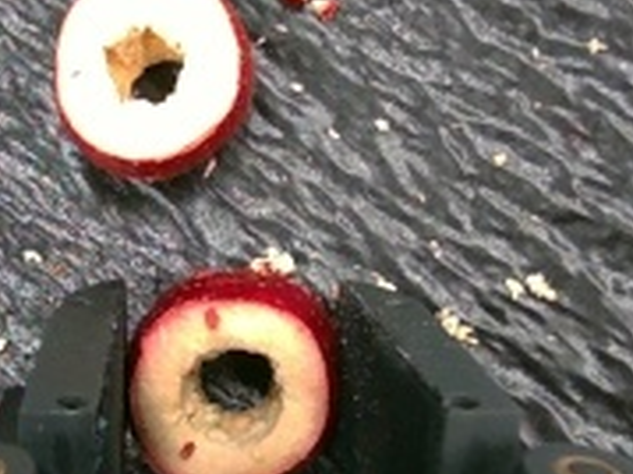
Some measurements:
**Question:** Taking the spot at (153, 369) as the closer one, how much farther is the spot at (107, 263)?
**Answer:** 35mm.

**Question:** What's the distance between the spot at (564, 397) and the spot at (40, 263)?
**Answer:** 80mm.

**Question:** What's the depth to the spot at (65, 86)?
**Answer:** 104mm.

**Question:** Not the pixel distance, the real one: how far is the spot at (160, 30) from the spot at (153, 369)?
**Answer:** 49mm.

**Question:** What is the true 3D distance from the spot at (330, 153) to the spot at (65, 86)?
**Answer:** 41mm.

